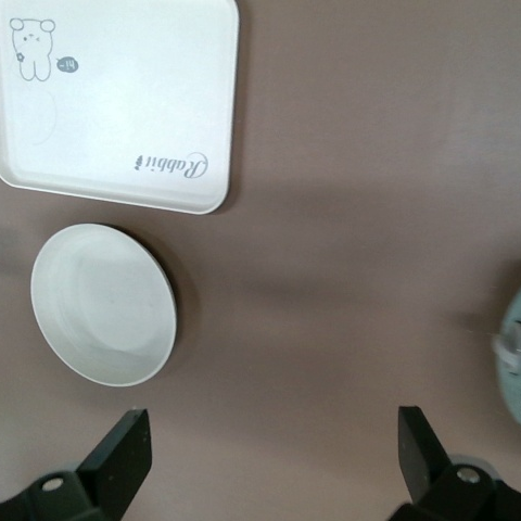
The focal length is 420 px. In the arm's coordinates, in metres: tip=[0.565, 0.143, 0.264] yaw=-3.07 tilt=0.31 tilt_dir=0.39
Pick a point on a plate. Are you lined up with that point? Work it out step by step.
Plate: pixel (102, 297)
Going straight down, the gripper lands at: (367, 267)
Gap right in the image ~ -0.319 m
Gap up in the image ~ -0.053 m
Image right, in the arm's axes = (cos(yaw), sin(yaw)) = (cos(-3.07), sin(-3.07)) = (-0.997, -0.072)
Image up, in the arm's axes = (-sin(yaw), cos(yaw)) = (0.072, -0.997)
Move = gap right * image right + gap up * image up = -0.319 * (-0.997, -0.072) + (-0.053) * (0.072, -0.997) = (0.314, 0.076) m
New position = tip + move = (0.565, 0.143) + (0.314, 0.076) = (0.879, 0.219) m
Length of the move = sqrt(0.314**2 + 0.076**2) = 0.323 m
Lined up (within 0.02 m)? 0.323 >= 0.02, so no
